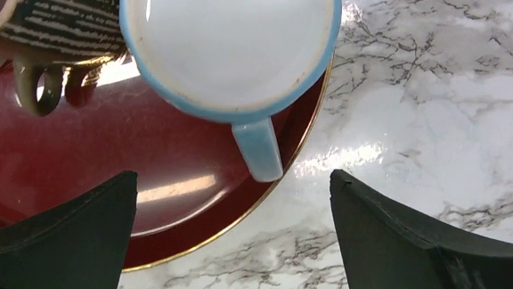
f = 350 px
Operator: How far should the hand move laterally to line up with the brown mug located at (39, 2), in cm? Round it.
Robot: left by 7 centimetres
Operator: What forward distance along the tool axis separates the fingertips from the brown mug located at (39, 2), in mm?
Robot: 40 millimetres
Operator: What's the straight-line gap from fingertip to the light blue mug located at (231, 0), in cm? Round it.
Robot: 7 centimetres
